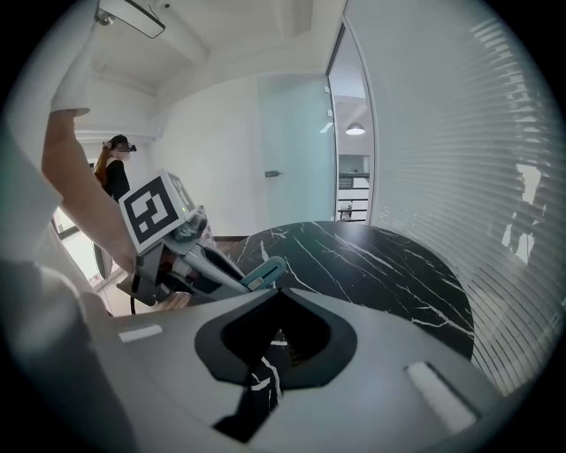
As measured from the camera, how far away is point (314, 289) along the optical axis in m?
0.306

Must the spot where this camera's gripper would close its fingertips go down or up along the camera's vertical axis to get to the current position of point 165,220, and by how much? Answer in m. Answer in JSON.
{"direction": "up", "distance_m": 0.054}

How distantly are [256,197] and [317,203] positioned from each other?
884 mm

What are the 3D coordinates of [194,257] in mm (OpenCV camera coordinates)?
(-102, 40, 129)

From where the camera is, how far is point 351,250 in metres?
0.450

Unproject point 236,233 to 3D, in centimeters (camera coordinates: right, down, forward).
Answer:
(-81.4, 19.0, 215.3)

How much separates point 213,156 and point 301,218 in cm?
163.9

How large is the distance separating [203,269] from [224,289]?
0.035m

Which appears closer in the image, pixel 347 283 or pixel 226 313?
pixel 226 313

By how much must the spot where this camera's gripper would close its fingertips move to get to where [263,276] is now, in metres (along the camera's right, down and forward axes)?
(-0.024, 0.024, 0.072)

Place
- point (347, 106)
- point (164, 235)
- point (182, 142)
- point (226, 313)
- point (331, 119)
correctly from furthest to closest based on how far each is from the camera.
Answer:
1. point (347, 106)
2. point (182, 142)
3. point (331, 119)
4. point (164, 235)
5. point (226, 313)

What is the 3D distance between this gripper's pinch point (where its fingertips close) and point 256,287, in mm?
84

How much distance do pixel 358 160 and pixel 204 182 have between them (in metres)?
2.699

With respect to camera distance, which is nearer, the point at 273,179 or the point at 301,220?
the point at 273,179

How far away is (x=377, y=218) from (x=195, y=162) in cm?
249.0

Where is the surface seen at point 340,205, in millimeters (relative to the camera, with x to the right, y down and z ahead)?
(1061, -307, 2398)

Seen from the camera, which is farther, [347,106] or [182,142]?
[347,106]

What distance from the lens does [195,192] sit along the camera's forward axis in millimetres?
1970

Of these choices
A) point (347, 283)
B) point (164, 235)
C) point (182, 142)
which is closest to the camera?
point (164, 235)

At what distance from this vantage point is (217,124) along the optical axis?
158.8 centimetres

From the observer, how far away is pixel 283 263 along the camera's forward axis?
0.611ft

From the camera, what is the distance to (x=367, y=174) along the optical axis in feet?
6.955

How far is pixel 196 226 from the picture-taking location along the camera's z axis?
162 mm

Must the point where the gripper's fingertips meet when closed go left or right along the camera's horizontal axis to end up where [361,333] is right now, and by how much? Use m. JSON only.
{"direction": "right", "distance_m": 0.039}

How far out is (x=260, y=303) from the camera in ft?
0.266

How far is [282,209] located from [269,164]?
0.670 metres

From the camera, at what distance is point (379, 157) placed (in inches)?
26.71
